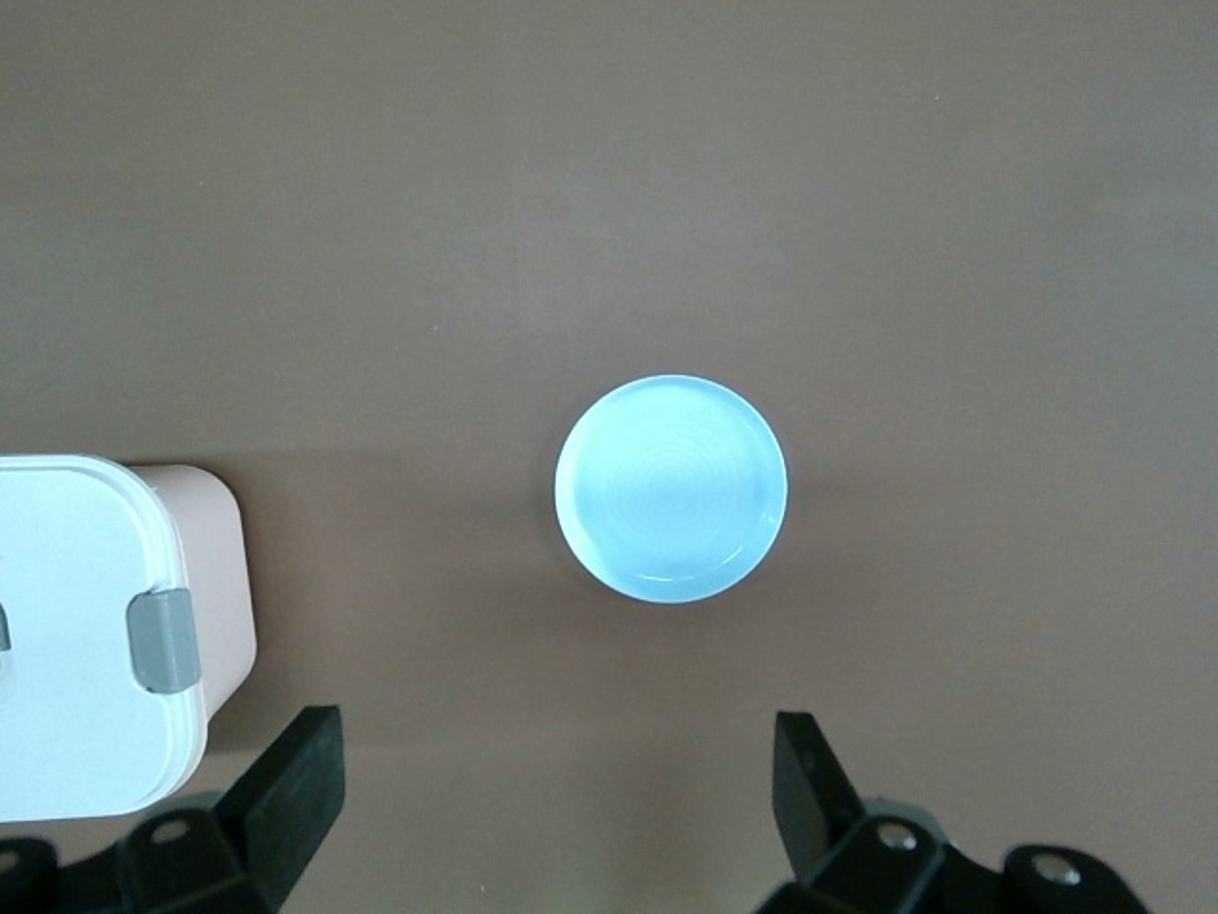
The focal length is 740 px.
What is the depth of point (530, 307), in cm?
58.5
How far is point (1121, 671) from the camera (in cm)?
62.7
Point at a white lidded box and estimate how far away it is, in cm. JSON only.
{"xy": [86, 631], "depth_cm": 45.5}
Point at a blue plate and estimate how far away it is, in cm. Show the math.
Pixel: (670, 488)
Edges: (554, 489), (788, 489)
Apparent size = 788 - 554 = 234 px
Actual size ≈ 18.7 cm
Distance from the camera = focal length × actual size / apparent size = 740 × 18.7 / 234 = 59.1 cm
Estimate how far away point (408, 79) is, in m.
0.56
